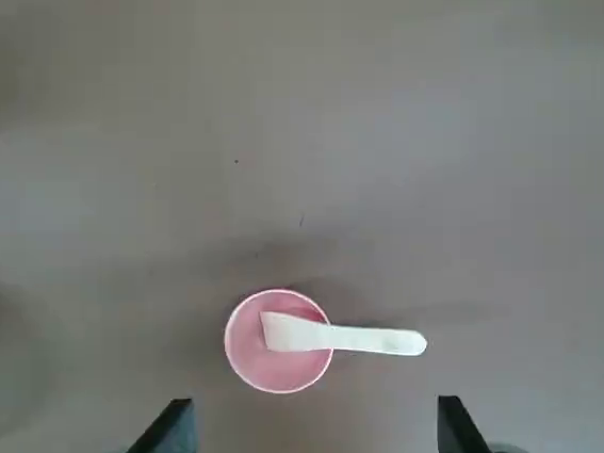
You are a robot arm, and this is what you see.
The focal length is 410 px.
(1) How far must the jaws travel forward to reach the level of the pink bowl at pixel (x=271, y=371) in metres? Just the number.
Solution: 0.309
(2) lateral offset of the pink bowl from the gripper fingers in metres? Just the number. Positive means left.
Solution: 0.075
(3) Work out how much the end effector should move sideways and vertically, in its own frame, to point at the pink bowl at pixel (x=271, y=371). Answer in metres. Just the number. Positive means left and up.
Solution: 0.075, -0.116
